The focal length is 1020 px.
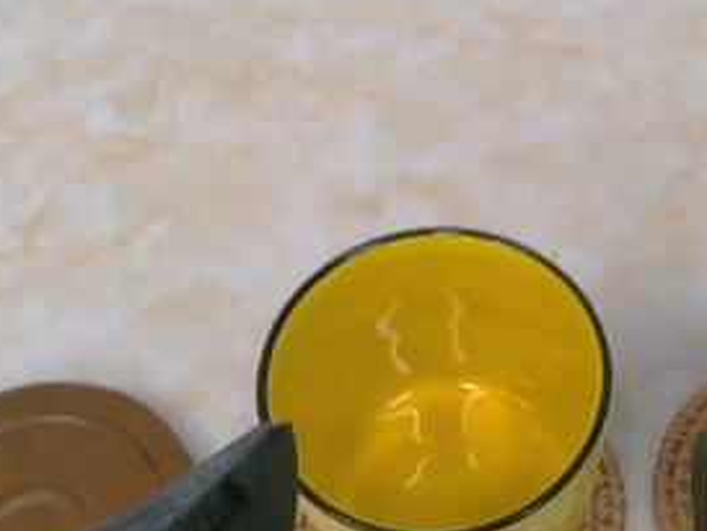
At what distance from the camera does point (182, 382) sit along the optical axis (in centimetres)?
36.8

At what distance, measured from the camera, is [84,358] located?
0.378 m

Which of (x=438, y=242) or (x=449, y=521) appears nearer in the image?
(x=438, y=242)

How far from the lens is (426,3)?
45.9 cm

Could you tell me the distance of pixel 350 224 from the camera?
1.299 ft

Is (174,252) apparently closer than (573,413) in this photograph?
No

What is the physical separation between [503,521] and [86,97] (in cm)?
29.6

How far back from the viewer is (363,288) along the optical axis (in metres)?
0.282

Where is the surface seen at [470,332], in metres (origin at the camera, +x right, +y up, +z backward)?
(0.036, -0.021, -0.308)

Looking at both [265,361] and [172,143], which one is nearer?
[265,361]

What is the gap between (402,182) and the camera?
40.4cm

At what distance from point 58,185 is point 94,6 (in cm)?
10.1

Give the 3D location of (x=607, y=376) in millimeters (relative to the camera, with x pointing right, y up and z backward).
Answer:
(62, -27, -240)

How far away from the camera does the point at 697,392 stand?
333 mm

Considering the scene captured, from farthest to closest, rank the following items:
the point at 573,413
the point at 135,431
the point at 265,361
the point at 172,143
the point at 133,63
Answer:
the point at 133,63 → the point at 172,143 → the point at 135,431 → the point at 573,413 → the point at 265,361

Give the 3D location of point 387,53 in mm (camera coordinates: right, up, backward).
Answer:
(15, 91, -444)

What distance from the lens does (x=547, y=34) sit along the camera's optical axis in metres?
0.438

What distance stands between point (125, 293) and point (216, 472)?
0.895 feet

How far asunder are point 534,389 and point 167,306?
0.480 ft

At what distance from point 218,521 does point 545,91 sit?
1.097ft

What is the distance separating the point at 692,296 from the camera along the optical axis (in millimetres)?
357

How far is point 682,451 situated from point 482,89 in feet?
0.588

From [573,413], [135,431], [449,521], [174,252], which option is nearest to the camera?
[573,413]
